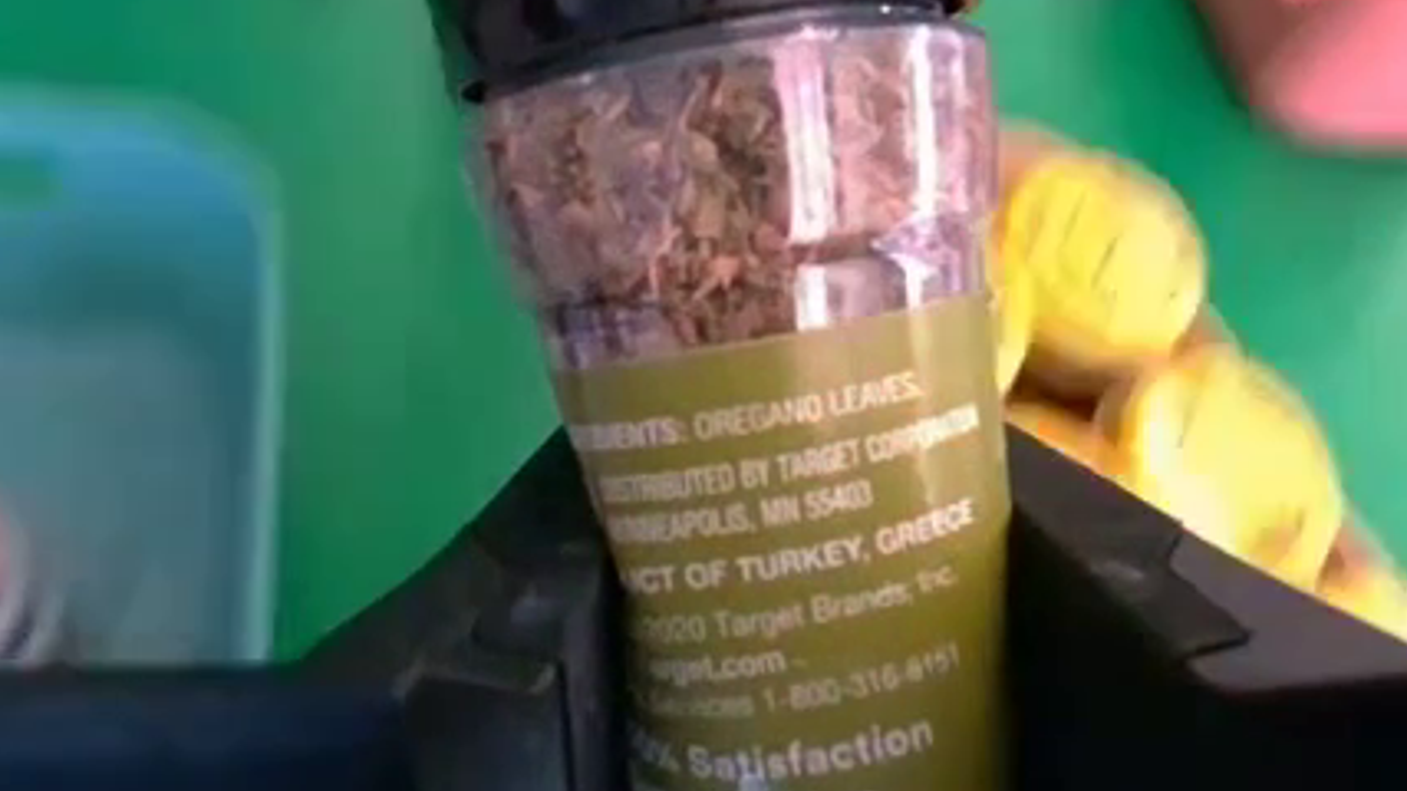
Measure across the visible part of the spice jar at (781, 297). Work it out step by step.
Real size ≈ 3.3 cm
Endpoints: (545, 336), (990, 263)
Size in pixels = √((990 - 545)² + (336 - 263)²) = 451 px
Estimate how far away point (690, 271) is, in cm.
6.9
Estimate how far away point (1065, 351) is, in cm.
22.3
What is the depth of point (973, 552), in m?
0.074
